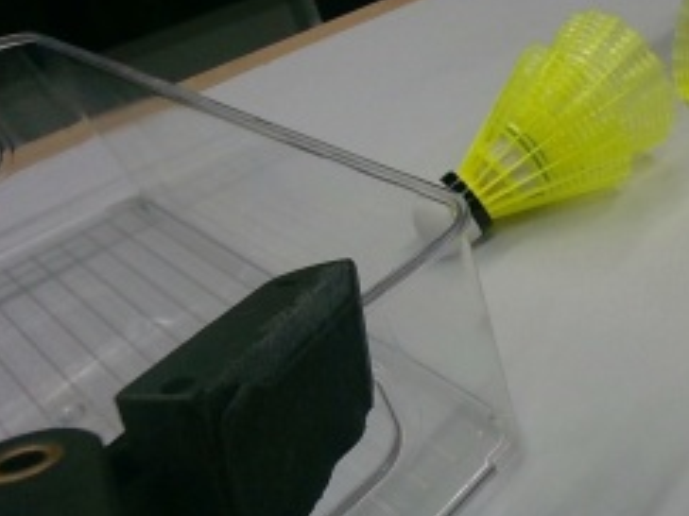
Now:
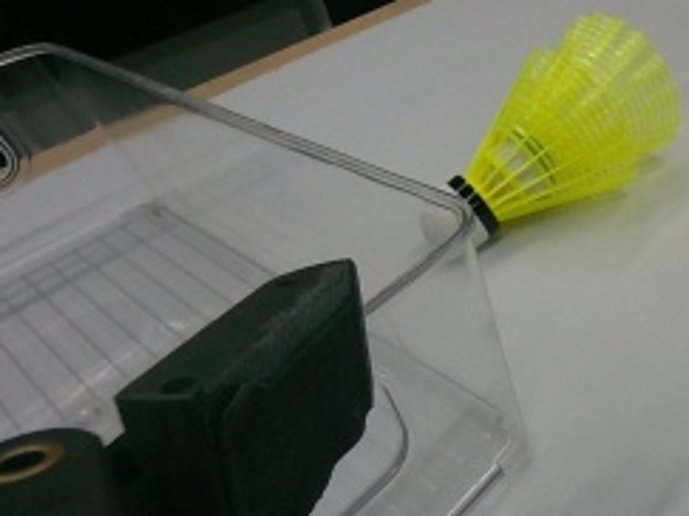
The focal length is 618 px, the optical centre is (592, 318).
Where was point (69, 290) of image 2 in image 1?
[52, 285]
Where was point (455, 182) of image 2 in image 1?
[448, 179]
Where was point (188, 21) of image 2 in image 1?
[176, 14]
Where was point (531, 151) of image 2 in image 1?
[525, 148]
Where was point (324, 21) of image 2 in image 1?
[314, 16]
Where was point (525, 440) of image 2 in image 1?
[518, 438]
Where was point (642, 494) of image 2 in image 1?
[635, 493]
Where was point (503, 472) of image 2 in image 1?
[496, 469]
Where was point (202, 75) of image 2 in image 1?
[191, 68]
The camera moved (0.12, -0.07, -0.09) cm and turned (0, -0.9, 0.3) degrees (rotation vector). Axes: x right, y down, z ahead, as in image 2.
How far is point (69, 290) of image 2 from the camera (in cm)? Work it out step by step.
In image 1: (52, 285)
Lens distortion: small
Without the rotation = (52, 285) rotated by (0, 0.9, -0.3) degrees = (69, 288)
Shift in y = 288 - 290 = -2 px, too small to triangulate
Depth by eye: about 25.6 cm
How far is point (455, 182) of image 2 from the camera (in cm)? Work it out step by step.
In image 1: (448, 179)
Lens distortion: small
Without the rotation = (448, 179) rotated by (0, 0.9, -0.3) degrees = (457, 180)
Shift in x = 457 - 455 = 2 px, too small to triangulate
Depth by eye: about 24.8 cm
